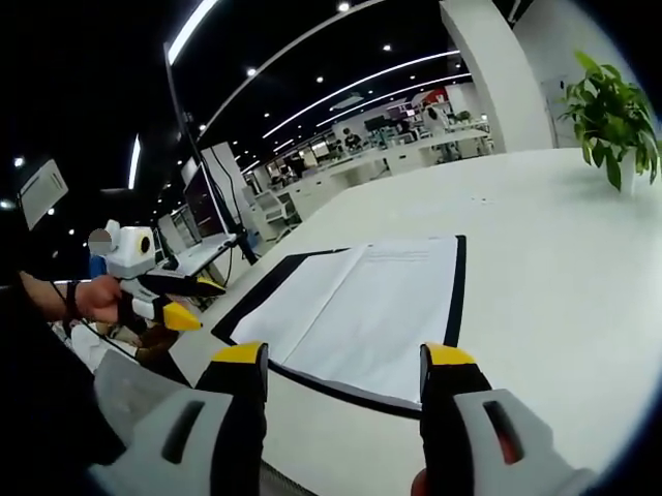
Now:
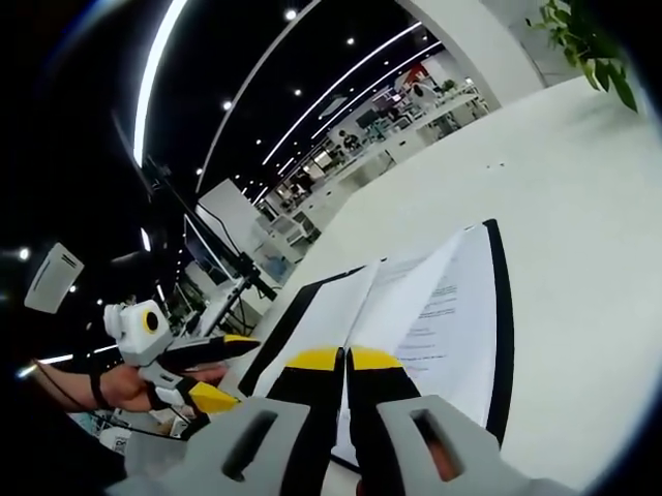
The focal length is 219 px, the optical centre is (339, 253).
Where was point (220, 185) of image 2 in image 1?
[217, 146]
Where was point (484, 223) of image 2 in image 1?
[456, 236]
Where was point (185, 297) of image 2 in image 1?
[160, 242]
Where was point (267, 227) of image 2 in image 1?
[250, 199]
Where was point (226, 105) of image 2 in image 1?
[250, 71]
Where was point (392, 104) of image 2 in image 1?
[404, 117]
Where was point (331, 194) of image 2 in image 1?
[320, 185]
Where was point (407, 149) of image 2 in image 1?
[404, 163]
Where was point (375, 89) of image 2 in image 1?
[393, 98]
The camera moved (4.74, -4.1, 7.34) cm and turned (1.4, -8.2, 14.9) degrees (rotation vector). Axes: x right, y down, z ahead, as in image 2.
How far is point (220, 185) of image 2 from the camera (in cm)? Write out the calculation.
In image 1: (217, 146)
Lens distortion: too large to triangulate
Depth: about 441.6 cm
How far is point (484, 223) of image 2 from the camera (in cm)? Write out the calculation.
In image 1: (456, 236)
Lens distortion: too large to triangulate
Depth: about 25.7 cm
